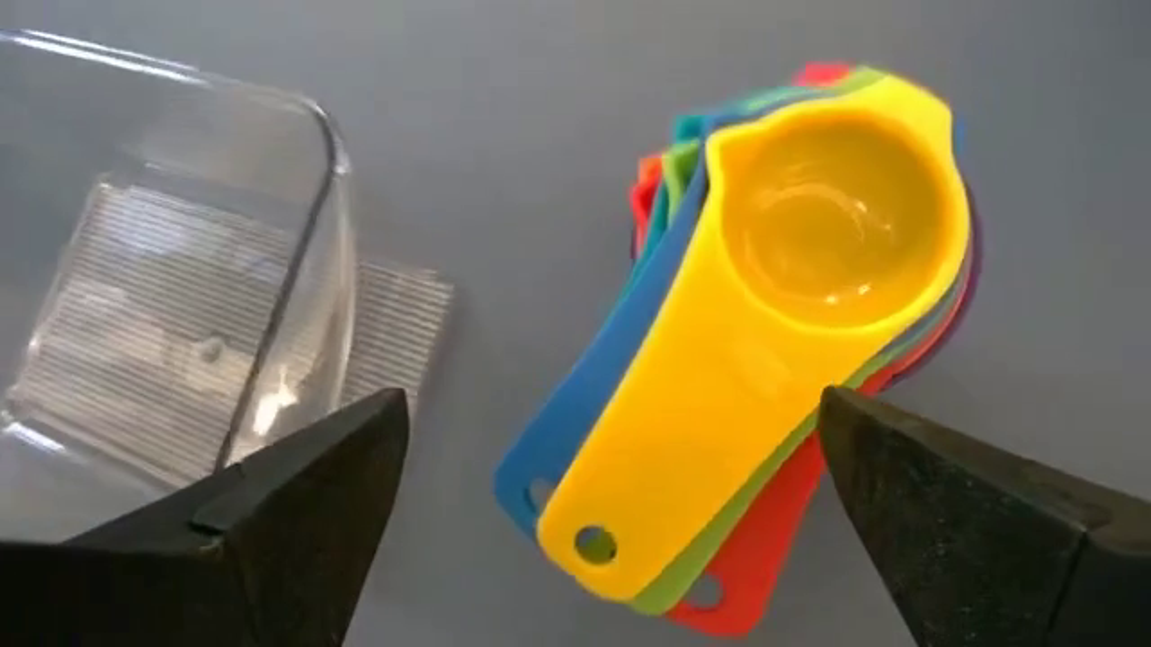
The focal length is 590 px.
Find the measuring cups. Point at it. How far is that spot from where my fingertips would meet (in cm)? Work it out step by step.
Where the fingertips would meet: pixel (630, 425), depth ≈ 10.9 cm
Measuring cups: pixel (790, 308), depth ≈ 13.4 cm
Forward = object depth - fingertip depth = 13.4 - 10.9 = 2.5 cm
Right of the fingertips ≈ 3.9 cm
Down from the fingertips ≈ -2.2 cm
Straight-line distance = √(forward² + right² + down²) = √(2.5² + 3.9² + (-2.2)²) = 5.1 cm
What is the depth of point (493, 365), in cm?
22.6
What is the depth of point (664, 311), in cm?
13.4
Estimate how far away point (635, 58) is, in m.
0.239
